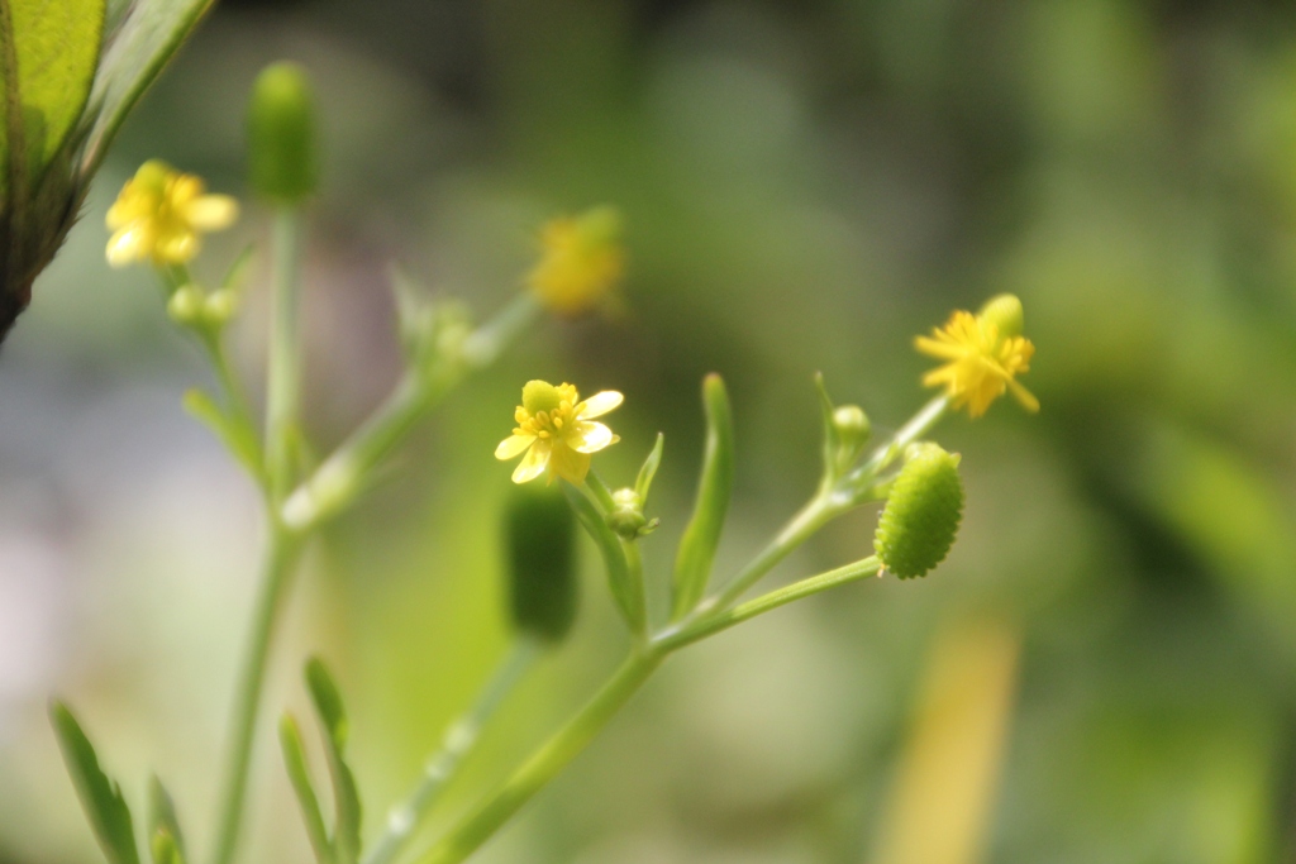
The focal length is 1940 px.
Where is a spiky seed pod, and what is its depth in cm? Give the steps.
Pixel: (541, 561)
Edge pixels: (535, 483), (546, 640)
Size in pixels = sqrt((546 - 535)^2 + (640 - 483)^2) = 157 px
True size ≈ 1.0 cm
Distance from the camera = focal length * true size / size in pixels = 1940 * 1.0 / 157 = 12.4 cm
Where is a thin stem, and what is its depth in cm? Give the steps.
Pixel: (284, 353)
Edge pixels: (279, 500), (289, 208)
Size in pixels = sqrt((289 - 279)^2 + (500 - 208)^2) = 292 px
True size ≈ 2.0 cm
Distance from the camera = focal length * true size / size in pixels = 1940 * 2.0 / 292 = 13.3 cm
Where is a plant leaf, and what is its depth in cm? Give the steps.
Pixel: (705, 501)
Edge pixels: (687, 612), (723, 382)
Size in pixels = sqrt((723 - 687)^2 + (612 - 382)^2) = 233 px
True size ≈ 1.3 cm
Distance from the camera = focal length * true size / size in pixels = 1940 * 1.3 / 233 = 10.8 cm
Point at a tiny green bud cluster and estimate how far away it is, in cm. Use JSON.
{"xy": [920, 511], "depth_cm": 10.4}
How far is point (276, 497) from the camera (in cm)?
13.1
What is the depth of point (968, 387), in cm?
11.5
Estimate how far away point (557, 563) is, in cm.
13.0
